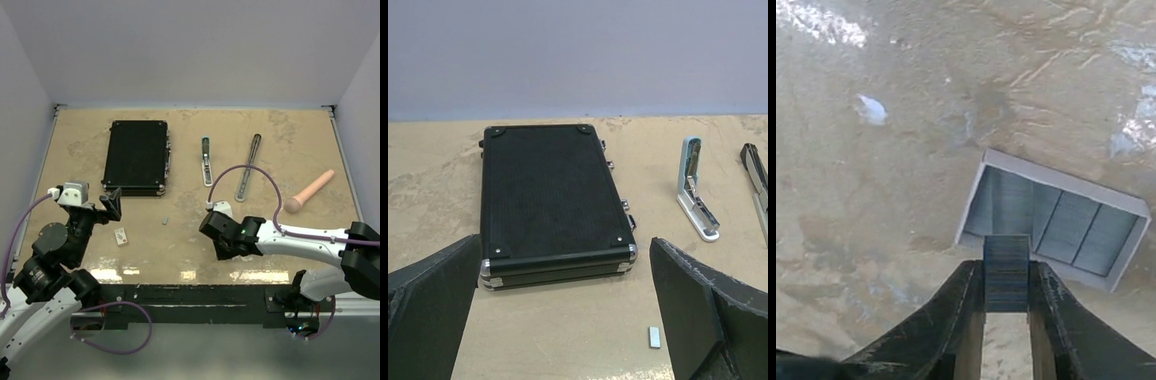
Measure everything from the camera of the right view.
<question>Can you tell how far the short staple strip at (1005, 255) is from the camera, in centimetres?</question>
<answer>15.5 centimetres</answer>
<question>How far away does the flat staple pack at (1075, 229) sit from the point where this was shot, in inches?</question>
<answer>6.5 inches</answer>
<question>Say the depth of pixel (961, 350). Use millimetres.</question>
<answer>84 millimetres</answer>
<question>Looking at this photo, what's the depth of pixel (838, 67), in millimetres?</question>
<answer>160 millimetres</answer>
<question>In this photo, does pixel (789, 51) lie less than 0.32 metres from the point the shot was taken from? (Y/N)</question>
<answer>Y</answer>
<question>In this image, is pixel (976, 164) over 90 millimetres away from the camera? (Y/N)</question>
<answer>Y</answer>
